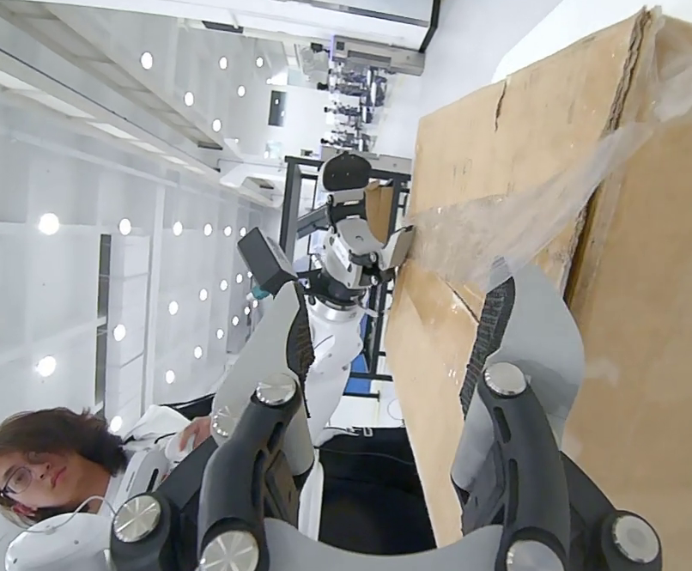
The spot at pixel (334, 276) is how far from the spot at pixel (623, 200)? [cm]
38.8

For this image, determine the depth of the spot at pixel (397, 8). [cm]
404.8

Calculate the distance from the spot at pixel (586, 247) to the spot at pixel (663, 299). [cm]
2.8

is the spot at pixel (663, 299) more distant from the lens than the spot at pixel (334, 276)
no

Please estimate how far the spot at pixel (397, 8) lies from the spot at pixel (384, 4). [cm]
13.4

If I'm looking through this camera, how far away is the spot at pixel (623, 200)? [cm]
11.2

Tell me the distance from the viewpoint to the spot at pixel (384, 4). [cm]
403.8

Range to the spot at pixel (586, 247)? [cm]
12.2

